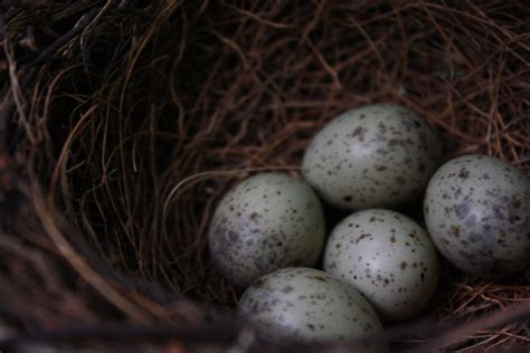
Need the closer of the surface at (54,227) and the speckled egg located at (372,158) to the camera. surface at (54,227)
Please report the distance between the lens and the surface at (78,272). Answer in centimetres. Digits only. 12.8
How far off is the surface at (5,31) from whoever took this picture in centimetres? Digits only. 14.4
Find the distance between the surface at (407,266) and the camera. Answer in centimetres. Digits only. 15.3
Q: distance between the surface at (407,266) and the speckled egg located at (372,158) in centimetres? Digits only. 2.2
